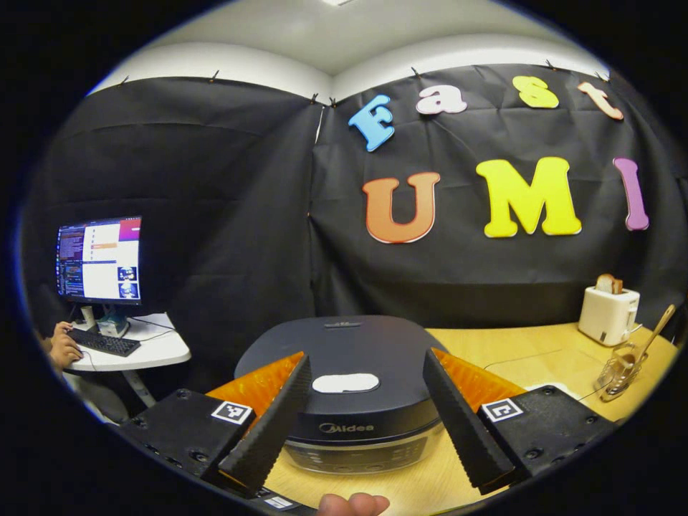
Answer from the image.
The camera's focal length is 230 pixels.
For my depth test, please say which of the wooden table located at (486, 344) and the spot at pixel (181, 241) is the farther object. the spot at pixel (181, 241)
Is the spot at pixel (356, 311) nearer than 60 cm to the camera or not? nope
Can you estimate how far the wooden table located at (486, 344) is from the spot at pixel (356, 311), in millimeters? roughly 533 mm
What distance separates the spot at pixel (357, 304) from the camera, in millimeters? roughly 908 mm
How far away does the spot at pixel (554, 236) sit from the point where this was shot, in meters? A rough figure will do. roughly 0.45 m
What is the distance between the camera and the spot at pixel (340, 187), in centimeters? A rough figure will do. roughly 95 cm
